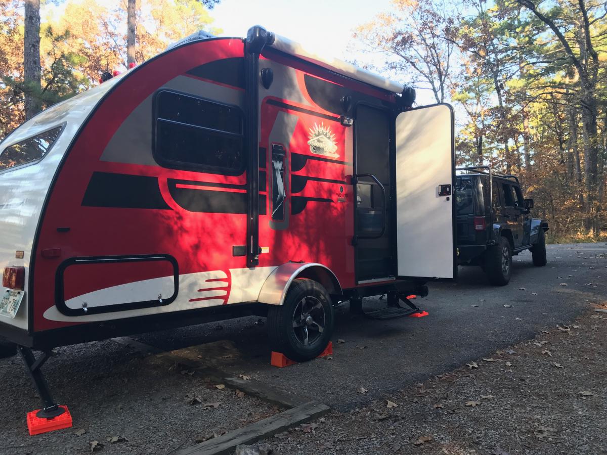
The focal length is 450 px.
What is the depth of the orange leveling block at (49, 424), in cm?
313.9
